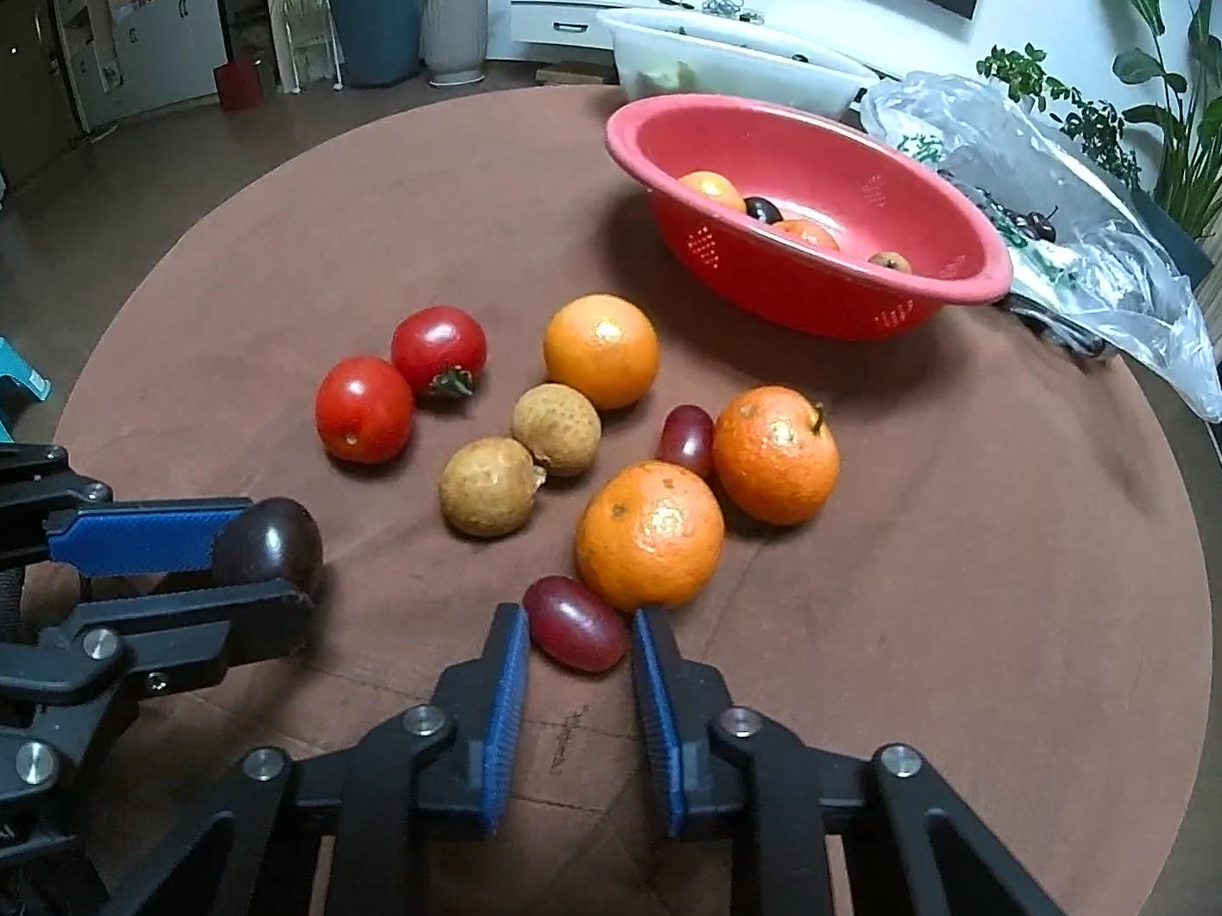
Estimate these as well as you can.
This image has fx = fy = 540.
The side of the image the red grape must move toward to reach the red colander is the right.
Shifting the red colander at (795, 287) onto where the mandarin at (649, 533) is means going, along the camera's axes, 2.4 in left, 3.2 in down and 2.0 in back.
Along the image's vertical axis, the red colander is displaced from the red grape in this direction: up.
